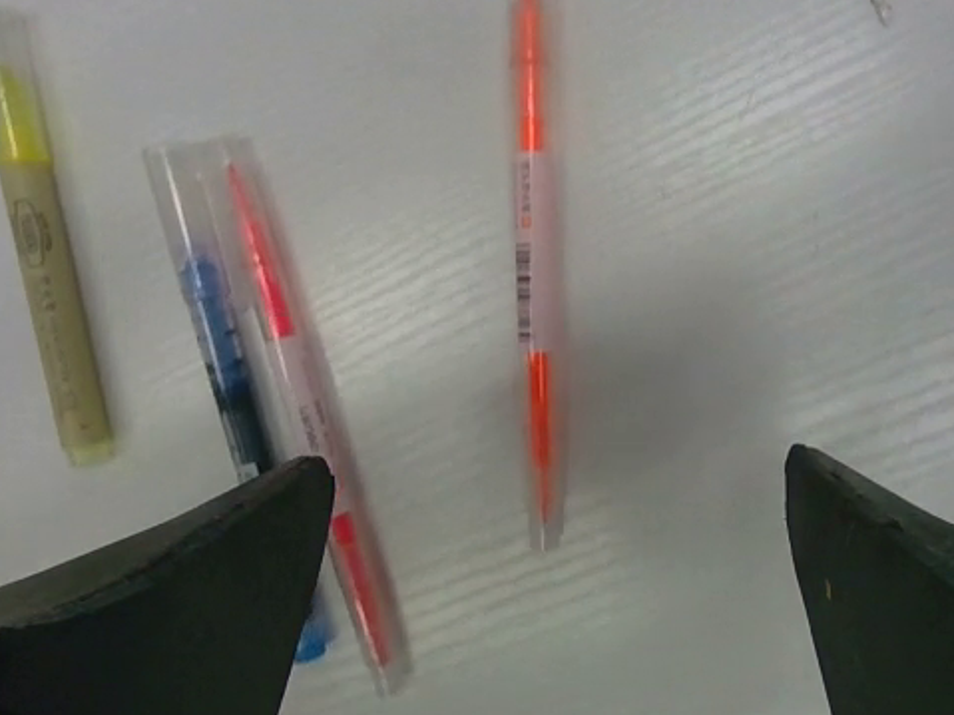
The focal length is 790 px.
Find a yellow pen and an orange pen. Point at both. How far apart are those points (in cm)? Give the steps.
Yellow pen: pixel (42, 265), depth ≈ 20.3 cm
Orange pen: pixel (532, 226), depth ≈ 19.8 cm
Gap in the image plane ≈ 12.9 cm
Depth gap = 20.3 - 19.8 = 0.5 cm
Straight-line distance = √(gap in the image plane² + depth gap²) = √(12.9² + 0.5²) = 12.9 cm
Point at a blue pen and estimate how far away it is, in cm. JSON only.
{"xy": [212, 325], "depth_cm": 20.3}
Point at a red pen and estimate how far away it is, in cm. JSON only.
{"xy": [301, 415], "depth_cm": 20.4}
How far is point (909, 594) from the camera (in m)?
0.094
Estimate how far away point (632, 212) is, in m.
0.196
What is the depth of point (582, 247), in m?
0.198
